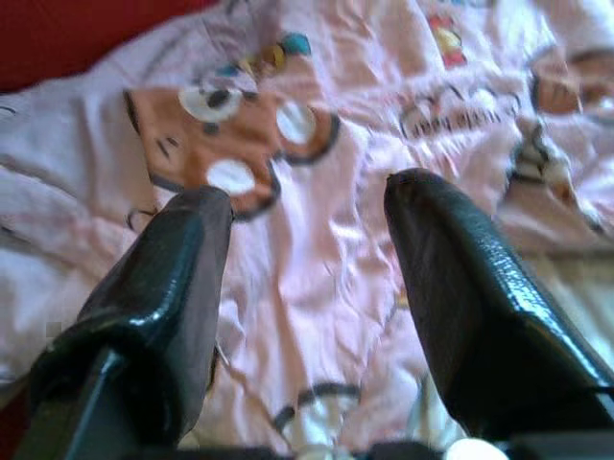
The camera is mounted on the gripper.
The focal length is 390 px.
Question: Measure the straight-line distance from the surface at (58, 249) to the surface at (52, 29). [cm] Number only.
Answer: 25.4

Question: What distance is the surface at (227, 434) from the camera at? [cm] Number only.
Answer: 29.7

Question: Which of the surface at (81, 51) and the surface at (578, 180) is at the front, depth-wise?
Answer: surface at (578, 180)

Question: Is the surface at (52, 29) less than 32 centimeters out from the lens?
Answer: no

Question: Say whether the surface at (114, 120) is located less than 15 centimeters from the camera that shot this.
Answer: no

